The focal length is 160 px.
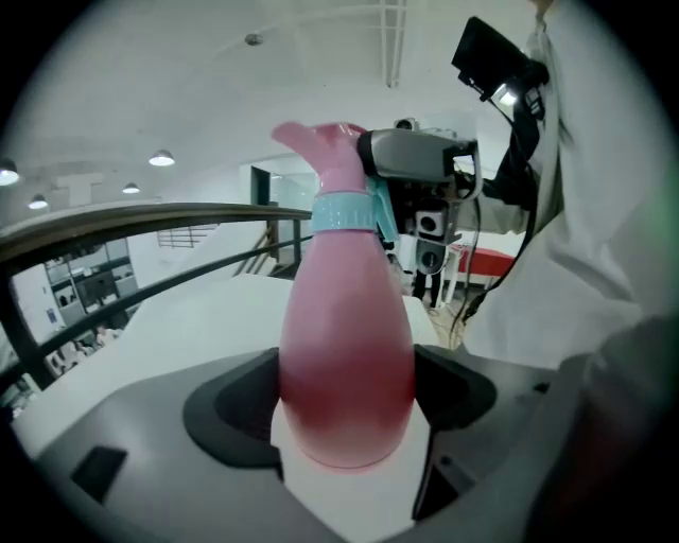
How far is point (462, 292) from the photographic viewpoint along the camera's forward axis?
2.06 meters

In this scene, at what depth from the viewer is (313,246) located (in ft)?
0.22

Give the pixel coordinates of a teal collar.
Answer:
(345, 211)
